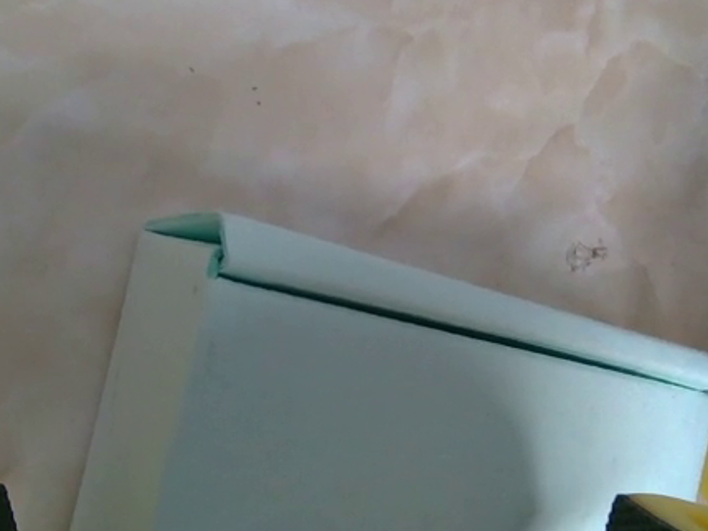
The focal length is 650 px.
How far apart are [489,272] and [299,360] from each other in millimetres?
79

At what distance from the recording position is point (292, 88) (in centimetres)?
12.2

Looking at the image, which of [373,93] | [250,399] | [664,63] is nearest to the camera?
[250,399]

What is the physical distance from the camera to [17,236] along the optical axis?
0.100 metres

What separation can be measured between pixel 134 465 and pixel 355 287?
0.122 ft

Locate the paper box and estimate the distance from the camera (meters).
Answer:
(365, 495), 0.086 meters

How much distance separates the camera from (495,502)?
0.097m

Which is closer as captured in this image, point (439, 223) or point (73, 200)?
point (73, 200)

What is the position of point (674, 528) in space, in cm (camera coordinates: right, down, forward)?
(3.9, 3.2, 8.0)

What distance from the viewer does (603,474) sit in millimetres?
109

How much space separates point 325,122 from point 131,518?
0.260ft

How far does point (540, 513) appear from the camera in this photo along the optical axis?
102 millimetres

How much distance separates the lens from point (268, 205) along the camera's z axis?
4.77 inches

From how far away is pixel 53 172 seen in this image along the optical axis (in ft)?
0.334

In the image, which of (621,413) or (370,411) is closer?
(370,411)

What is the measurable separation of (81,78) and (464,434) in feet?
0.269

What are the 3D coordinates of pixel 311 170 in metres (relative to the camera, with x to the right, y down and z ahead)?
(-0.008, -0.018, 0.125)

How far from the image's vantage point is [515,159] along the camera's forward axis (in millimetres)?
150
